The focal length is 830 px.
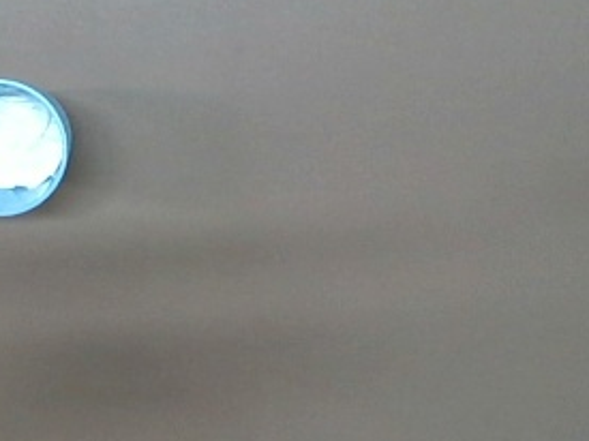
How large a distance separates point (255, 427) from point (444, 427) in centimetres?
13.9

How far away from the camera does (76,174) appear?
56.1cm

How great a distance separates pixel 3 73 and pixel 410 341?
1.135 feet

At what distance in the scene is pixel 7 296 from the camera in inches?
22.50

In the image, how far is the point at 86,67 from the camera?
54.8 centimetres

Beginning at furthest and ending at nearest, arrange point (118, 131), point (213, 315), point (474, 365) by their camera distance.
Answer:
point (474, 365) → point (213, 315) → point (118, 131)

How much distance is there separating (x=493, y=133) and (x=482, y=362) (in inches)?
6.59

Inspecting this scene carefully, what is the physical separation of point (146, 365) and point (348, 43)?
0.878 feet

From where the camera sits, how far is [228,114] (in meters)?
0.570

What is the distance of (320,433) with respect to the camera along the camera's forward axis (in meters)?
0.629

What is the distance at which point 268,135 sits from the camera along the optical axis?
57.7cm

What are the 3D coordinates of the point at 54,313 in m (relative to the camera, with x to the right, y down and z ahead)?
(-0.172, 0.067, 0.580)

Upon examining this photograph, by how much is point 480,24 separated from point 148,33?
0.737ft

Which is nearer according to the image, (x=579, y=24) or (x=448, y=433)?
(x=579, y=24)

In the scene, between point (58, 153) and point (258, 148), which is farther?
point (258, 148)

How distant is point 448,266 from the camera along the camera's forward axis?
2.024ft

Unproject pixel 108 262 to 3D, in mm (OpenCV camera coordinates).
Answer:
(-132, 30, 578)

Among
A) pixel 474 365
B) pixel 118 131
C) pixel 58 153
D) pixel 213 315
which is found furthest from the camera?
pixel 474 365

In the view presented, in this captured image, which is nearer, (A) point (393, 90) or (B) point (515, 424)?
(A) point (393, 90)

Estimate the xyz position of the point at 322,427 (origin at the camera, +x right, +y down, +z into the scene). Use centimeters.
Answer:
(1.8, 15.2, 62.8)

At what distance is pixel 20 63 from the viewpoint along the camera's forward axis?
21.26 inches

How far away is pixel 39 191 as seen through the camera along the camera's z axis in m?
0.497

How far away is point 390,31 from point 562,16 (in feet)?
0.382
